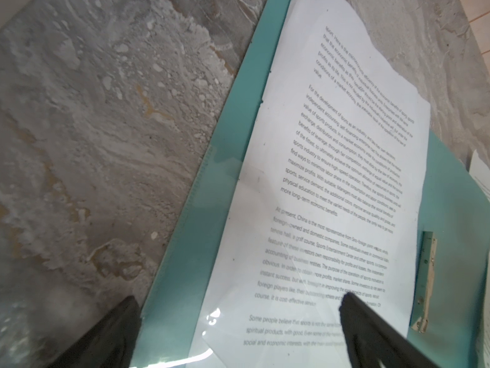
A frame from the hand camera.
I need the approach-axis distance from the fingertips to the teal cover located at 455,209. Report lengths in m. 0.168 meters
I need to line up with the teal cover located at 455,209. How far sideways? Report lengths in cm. 28.8 centimeters to the right
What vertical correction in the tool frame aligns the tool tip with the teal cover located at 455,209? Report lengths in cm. 6.3 centimeters down
